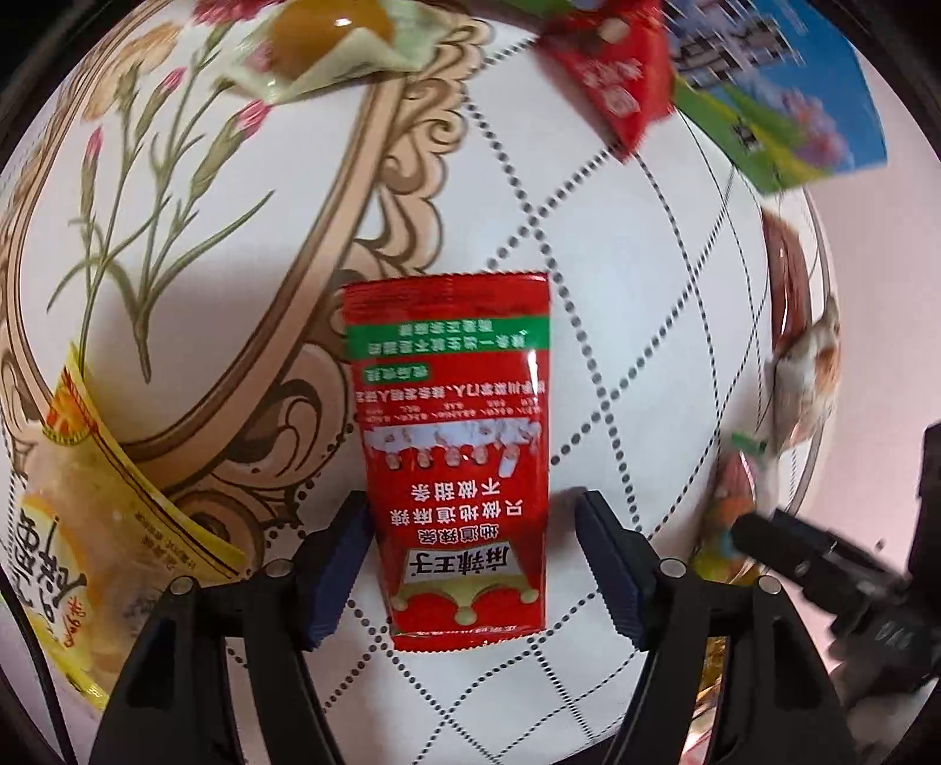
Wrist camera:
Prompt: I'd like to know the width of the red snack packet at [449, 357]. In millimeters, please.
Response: roughly 41 mm

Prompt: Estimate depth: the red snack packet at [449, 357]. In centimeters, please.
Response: roughly 7.6 cm

